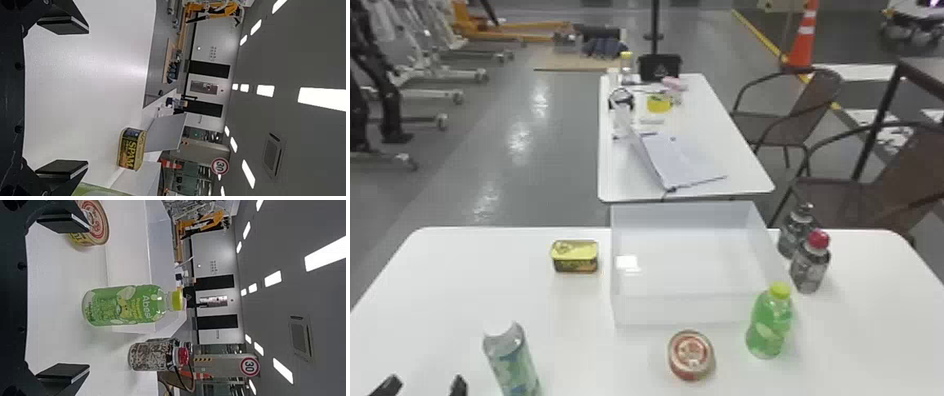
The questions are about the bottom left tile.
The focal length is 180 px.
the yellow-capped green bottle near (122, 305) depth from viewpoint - 268 millimetres
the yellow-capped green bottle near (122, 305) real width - 59 millimetres
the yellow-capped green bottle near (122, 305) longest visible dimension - 158 millimetres
